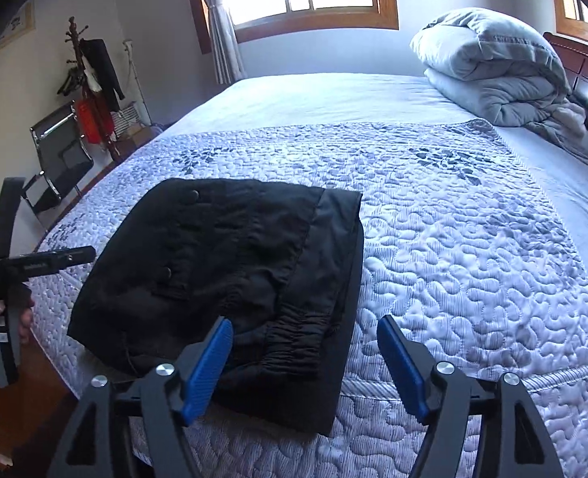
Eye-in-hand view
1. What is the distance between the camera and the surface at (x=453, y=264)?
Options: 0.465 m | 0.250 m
0.250 m
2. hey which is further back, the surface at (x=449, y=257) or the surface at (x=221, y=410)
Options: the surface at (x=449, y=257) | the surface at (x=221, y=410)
the surface at (x=449, y=257)
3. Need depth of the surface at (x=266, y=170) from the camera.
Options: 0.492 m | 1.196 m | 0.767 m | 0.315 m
0.492 m
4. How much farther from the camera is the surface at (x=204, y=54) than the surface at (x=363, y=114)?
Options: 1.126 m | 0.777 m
1.126 m
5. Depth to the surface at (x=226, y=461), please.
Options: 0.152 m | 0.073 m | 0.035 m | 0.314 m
0.152 m
